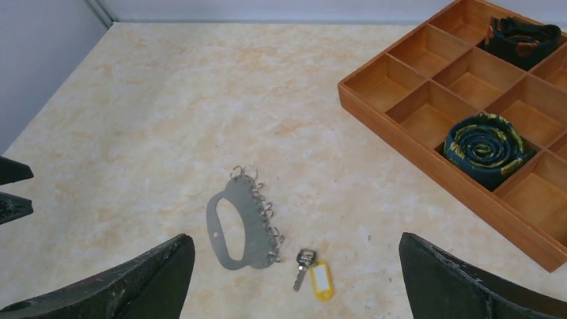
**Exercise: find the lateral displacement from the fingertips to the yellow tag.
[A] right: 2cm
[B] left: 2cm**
[A]

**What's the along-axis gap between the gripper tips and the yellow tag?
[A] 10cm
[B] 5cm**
[A]

